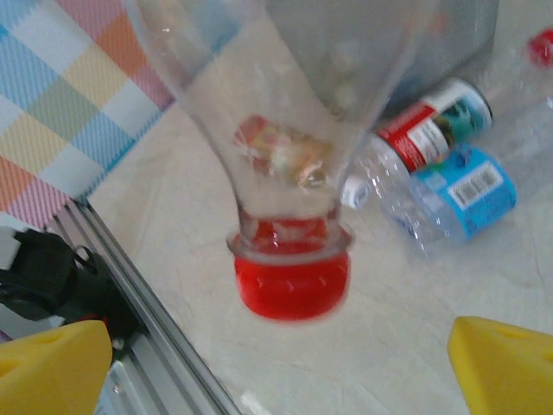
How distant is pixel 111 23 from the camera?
0.621m

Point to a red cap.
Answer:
(289, 277)

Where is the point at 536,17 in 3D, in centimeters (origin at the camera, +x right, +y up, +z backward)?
(30.0, 21.7, -38.4)

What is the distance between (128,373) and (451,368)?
1.134 feet

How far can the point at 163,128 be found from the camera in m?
0.660

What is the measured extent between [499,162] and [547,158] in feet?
0.117

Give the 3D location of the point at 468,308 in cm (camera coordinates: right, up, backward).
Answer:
(15.8, -8.0, -27.1)

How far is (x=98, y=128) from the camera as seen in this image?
67.9 centimetres

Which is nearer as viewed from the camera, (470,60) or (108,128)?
(470,60)

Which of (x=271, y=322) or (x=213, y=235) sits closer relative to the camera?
(x=271, y=322)

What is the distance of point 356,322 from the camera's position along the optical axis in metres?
0.306

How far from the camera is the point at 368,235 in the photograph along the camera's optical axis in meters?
0.344

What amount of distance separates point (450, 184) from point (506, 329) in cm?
20.0

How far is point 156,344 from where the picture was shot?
0.400 meters

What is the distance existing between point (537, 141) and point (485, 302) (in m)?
0.163

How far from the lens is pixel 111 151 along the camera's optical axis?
2.344 feet

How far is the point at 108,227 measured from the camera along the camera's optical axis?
576 millimetres

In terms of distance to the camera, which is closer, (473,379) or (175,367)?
(473,379)
